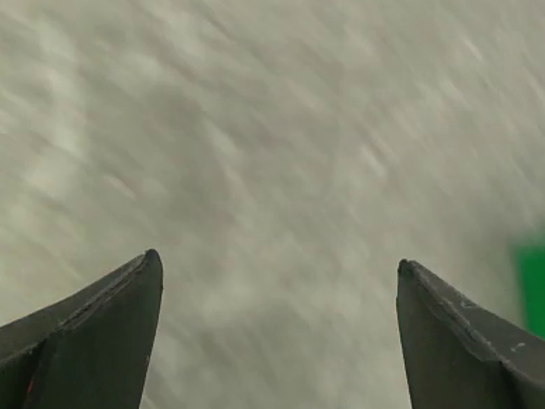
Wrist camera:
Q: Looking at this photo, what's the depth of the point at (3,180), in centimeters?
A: Approximately 37.7cm.
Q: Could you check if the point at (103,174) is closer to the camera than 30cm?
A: No.
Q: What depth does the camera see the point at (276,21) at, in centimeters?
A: Approximately 49.7cm.
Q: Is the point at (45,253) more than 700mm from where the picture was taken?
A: No.
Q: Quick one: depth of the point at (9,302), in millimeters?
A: Approximately 365mm.
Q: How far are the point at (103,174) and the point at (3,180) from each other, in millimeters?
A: Approximately 65mm.
